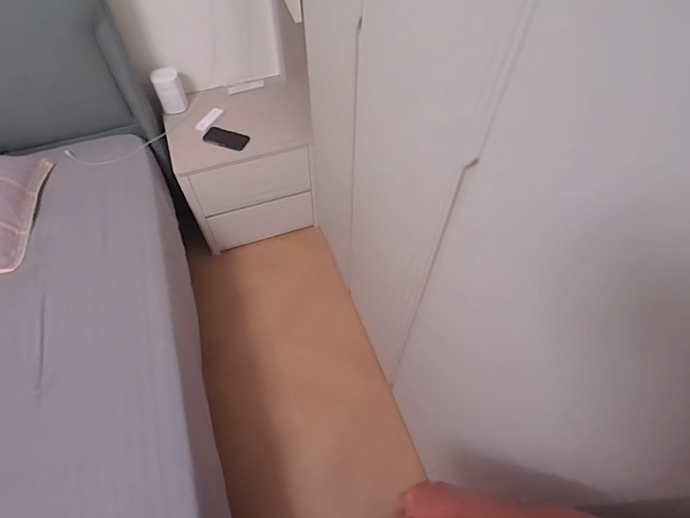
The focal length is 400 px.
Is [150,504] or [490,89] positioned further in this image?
[150,504]

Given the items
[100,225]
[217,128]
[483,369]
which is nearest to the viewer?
[483,369]

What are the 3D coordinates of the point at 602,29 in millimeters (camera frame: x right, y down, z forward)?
(215, -191, 332)

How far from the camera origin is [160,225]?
1.29 meters

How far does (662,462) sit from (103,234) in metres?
1.42

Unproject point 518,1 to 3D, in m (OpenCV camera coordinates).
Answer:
(0.175, -0.260, 0.402)

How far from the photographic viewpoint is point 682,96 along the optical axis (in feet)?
0.90

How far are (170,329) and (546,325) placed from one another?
2.962 ft

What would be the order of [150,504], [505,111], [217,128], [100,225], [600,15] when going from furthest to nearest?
[217,128], [100,225], [150,504], [505,111], [600,15]

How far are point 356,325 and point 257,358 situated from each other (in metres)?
0.44

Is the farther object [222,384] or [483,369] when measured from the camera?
[222,384]

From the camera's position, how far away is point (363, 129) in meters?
0.98

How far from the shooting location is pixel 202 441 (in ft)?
3.28

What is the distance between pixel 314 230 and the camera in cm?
195.9

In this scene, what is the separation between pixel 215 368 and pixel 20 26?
1.33 m

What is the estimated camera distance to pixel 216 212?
5.539 ft

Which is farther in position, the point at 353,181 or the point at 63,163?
the point at 63,163

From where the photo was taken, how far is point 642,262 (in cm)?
38.9

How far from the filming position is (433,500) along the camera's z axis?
0.58 m

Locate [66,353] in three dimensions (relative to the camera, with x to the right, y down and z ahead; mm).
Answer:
(-723, 246, 1033)

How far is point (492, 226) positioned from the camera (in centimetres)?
57.5

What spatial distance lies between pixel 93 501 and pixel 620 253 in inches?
41.67

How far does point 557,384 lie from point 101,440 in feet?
3.15
